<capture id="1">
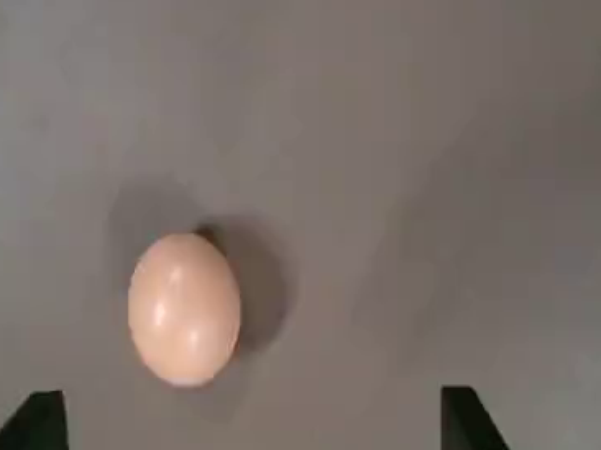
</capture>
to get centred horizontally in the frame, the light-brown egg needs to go right.
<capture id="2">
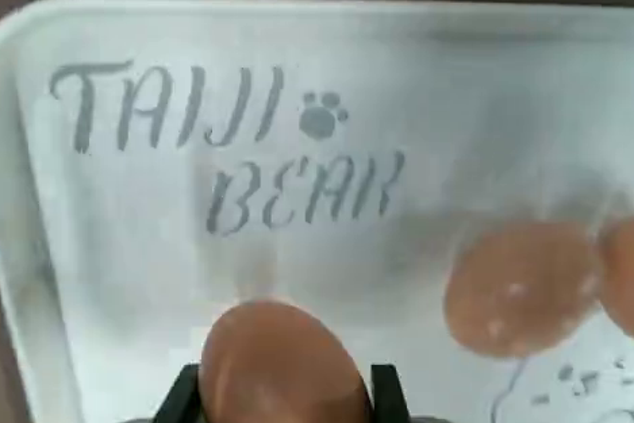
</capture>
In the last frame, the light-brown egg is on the right.
